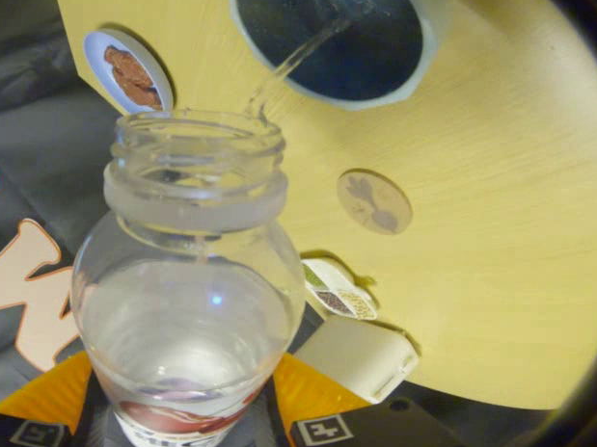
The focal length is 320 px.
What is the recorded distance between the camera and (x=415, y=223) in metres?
0.326

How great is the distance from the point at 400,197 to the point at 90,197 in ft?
2.134

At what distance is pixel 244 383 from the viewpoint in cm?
7.7

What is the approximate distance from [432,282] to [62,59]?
99.8 centimetres

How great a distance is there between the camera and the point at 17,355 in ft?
1.584

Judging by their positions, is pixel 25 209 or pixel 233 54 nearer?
pixel 233 54

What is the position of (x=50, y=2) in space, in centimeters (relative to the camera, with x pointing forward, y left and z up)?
(47.4, 61.0, 77.0)

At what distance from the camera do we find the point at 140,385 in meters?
0.066

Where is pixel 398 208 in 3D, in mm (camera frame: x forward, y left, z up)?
(322, -107, 17)

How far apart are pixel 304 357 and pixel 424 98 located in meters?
0.489

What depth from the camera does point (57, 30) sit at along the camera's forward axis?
54.1cm

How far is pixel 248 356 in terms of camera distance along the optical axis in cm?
7.5

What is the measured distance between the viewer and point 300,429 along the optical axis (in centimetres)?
7.2

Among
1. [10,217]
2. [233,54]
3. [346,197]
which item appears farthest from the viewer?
[10,217]

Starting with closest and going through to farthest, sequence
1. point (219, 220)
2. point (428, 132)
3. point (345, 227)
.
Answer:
1. point (219, 220)
2. point (428, 132)
3. point (345, 227)

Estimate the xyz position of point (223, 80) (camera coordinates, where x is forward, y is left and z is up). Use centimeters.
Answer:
(31.2, 7.1, 18.3)

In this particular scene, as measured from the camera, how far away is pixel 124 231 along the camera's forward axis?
67 mm

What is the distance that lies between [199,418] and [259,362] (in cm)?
3.3

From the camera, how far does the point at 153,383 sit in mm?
66

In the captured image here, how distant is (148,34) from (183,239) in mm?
376

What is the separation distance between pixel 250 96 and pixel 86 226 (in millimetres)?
544

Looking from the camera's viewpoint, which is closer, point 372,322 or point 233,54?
point 233,54

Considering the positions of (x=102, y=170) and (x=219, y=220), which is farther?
(x=102, y=170)
